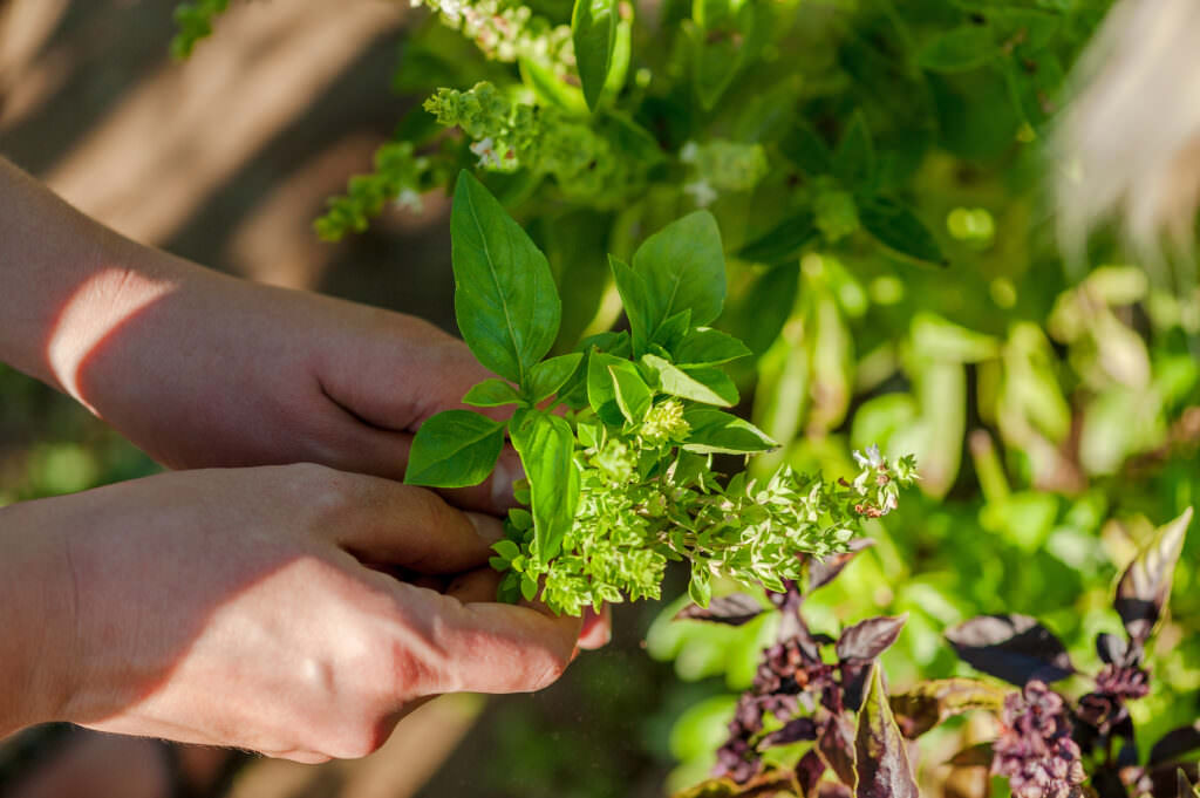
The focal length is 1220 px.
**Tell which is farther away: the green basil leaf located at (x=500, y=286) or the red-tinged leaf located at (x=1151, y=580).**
red-tinged leaf

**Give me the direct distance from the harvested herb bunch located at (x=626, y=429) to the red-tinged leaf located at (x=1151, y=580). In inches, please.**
7.8

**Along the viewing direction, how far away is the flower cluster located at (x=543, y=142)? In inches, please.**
16.3

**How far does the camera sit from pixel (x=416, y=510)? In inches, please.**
15.1

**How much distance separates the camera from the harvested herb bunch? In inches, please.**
12.9

